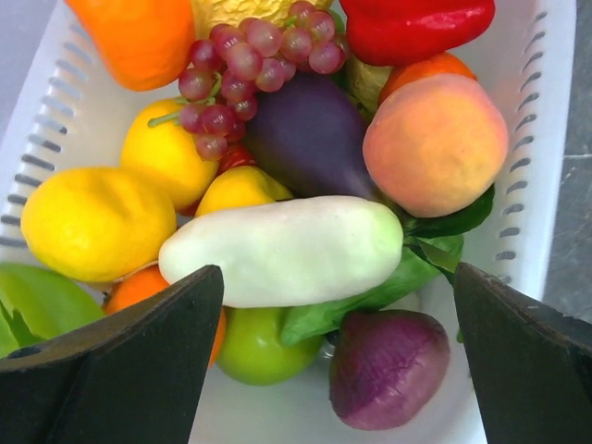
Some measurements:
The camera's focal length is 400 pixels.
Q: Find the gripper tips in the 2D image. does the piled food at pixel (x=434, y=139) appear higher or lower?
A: higher
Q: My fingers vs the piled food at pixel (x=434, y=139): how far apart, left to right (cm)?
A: right: 4.6
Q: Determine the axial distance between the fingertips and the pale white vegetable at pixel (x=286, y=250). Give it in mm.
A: 36
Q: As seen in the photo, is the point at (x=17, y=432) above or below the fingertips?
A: below
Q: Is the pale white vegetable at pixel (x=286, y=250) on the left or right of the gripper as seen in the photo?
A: left
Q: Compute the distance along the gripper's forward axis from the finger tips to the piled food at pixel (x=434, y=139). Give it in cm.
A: 7.0
